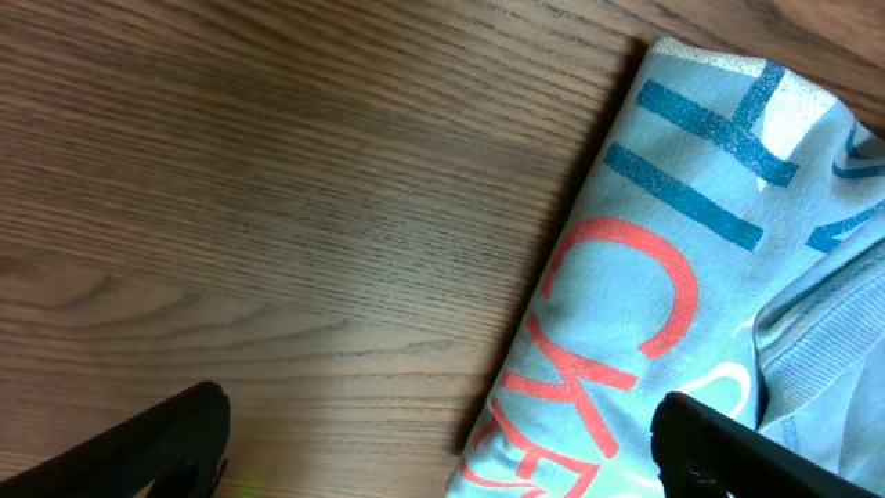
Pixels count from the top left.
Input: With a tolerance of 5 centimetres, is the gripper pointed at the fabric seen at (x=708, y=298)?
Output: No.
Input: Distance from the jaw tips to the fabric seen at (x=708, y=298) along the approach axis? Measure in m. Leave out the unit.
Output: 0.057
